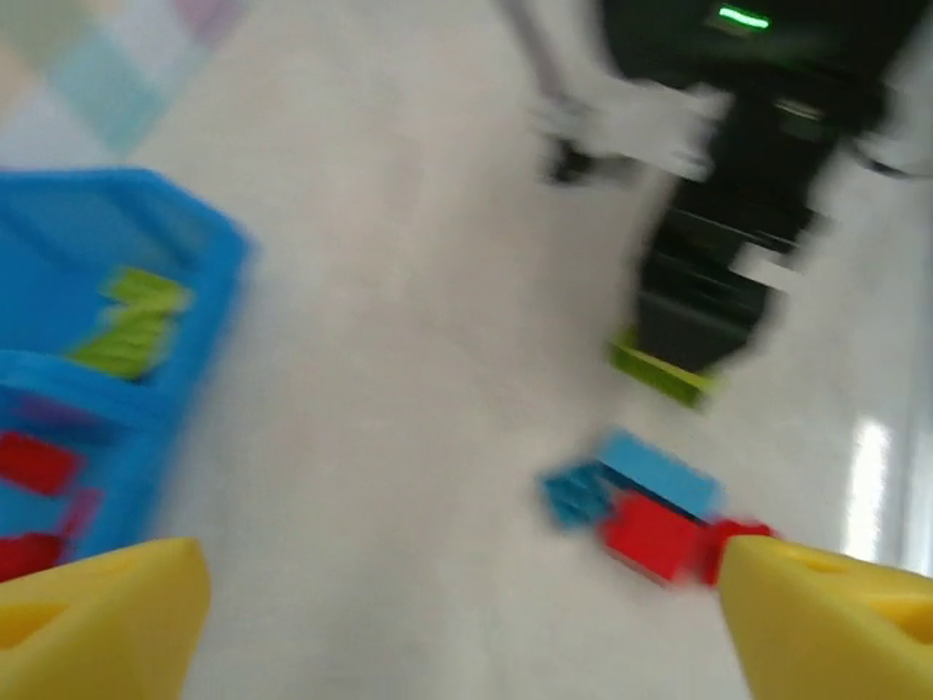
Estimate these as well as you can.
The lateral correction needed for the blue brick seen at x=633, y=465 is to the right.
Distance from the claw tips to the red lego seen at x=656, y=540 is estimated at 226 millimetres.
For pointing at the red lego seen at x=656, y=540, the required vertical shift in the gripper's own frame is down.
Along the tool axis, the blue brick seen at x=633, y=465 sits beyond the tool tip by 181 millimetres.
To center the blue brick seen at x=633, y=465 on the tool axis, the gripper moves 94 millimetres right and 117 millimetres down.
